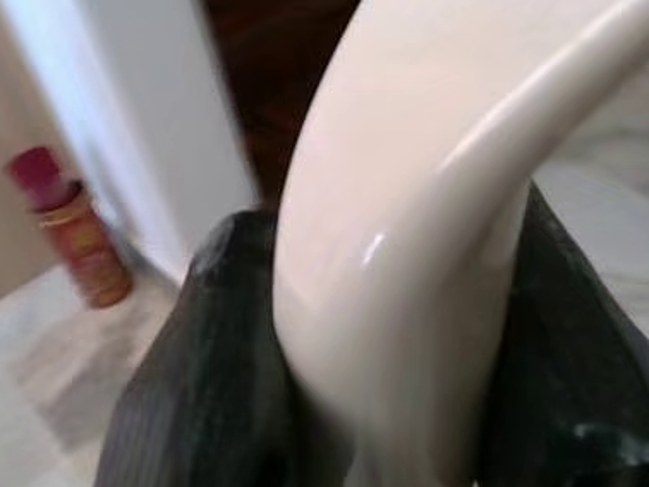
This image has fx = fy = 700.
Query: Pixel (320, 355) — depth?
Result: 60 millimetres
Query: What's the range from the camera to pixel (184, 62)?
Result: 908 millimetres
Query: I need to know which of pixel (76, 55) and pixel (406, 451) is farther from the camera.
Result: pixel (76, 55)
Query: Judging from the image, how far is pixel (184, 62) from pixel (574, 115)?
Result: 889 millimetres
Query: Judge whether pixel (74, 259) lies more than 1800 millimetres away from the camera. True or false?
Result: false
